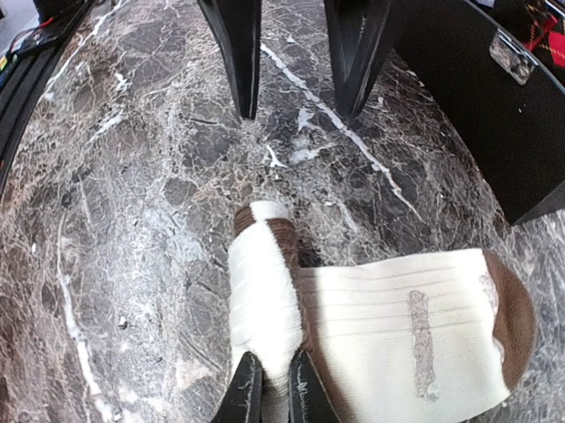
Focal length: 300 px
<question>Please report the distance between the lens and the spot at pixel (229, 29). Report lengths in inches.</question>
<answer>3.5in</answer>
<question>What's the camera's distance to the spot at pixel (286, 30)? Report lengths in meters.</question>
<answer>0.227m</answer>
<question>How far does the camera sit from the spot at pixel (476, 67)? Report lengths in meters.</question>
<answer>0.135m</answer>
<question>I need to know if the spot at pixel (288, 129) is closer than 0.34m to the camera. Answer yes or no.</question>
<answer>Yes</answer>
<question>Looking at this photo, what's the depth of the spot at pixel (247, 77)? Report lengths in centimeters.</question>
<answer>10.3cm</answer>
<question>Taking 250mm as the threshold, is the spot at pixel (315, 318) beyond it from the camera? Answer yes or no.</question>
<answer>No</answer>
